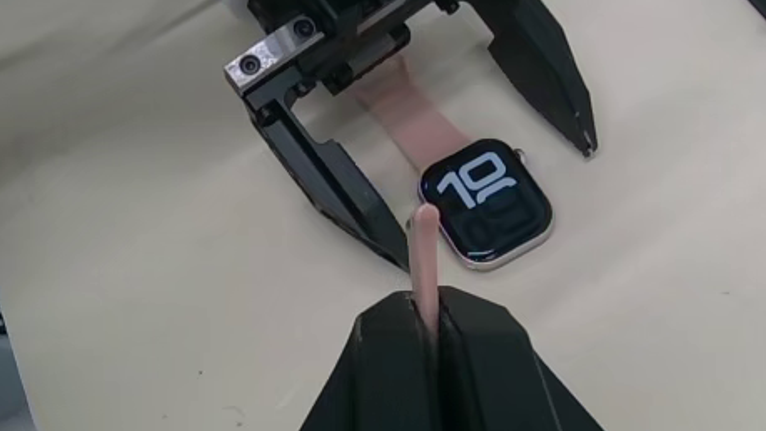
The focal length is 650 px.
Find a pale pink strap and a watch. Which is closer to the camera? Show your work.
Pale pink strap: at (428, 137), depth ≈ 22.9 cm
Watch: at (483, 191), depth ≈ 20.3 cm
Comparison: 20.3 < 22.9
Closer to the camera: watch
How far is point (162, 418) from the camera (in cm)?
19.7
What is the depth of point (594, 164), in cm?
21.0
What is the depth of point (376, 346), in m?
0.074
